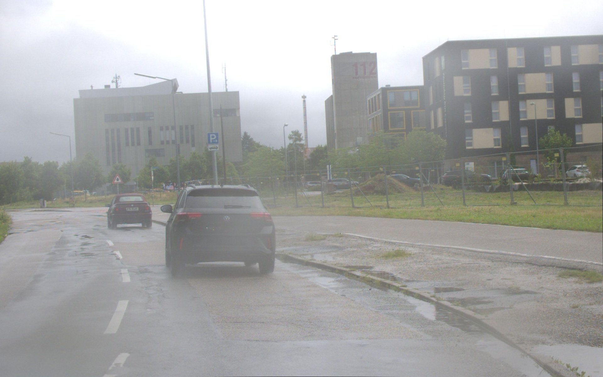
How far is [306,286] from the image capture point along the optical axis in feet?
57.7

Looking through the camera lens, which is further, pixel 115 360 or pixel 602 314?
pixel 602 314

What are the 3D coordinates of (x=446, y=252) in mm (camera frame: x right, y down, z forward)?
(2863, 1308, 21006)

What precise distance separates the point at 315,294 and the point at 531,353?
580cm

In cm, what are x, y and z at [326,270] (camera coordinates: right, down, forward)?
(50, 159, 2013)

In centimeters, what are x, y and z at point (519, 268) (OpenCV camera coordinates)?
(351, 133, 1715)

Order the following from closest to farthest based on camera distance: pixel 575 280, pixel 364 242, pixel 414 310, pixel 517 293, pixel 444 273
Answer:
1. pixel 414 310
2. pixel 517 293
3. pixel 575 280
4. pixel 444 273
5. pixel 364 242

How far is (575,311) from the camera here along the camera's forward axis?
38.7 ft

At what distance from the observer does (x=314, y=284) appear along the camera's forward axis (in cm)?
1728

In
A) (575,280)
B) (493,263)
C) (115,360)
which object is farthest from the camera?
(493,263)

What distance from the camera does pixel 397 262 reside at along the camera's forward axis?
19786mm

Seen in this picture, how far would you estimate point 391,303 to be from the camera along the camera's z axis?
13758 millimetres

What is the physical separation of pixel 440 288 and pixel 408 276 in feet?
5.62

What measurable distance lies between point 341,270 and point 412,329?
8.01m

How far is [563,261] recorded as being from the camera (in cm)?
1681

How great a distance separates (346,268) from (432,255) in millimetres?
2280

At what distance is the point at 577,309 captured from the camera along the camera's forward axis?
1202cm

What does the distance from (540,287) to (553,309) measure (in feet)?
7.22

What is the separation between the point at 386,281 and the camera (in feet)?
54.8

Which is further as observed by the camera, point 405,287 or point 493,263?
point 493,263

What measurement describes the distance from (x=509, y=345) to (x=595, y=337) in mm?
785

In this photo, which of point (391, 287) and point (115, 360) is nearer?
point (115, 360)

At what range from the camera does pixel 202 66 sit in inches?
1538
